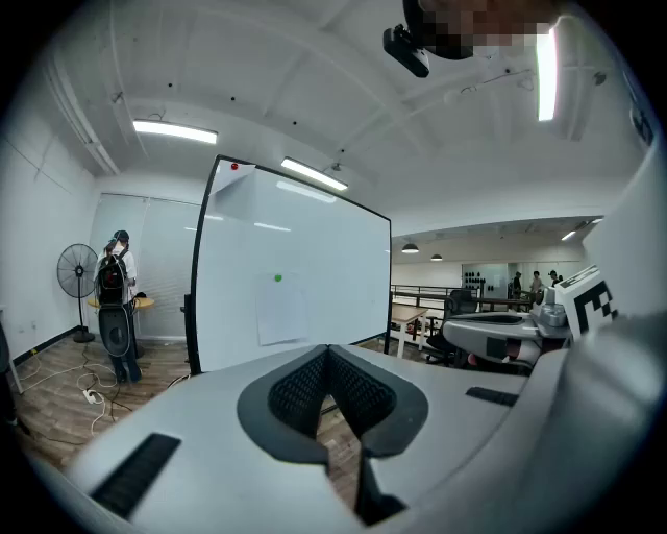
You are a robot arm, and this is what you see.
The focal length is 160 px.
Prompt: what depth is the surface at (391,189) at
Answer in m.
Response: 3.296m.

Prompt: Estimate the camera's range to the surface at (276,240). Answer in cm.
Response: 62.1cm.

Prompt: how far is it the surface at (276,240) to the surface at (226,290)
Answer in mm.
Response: 273mm.

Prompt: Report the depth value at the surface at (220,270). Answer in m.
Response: 0.489m.

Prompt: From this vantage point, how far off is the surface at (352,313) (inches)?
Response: 34.1in.

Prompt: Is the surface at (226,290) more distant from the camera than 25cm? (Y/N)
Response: Y.

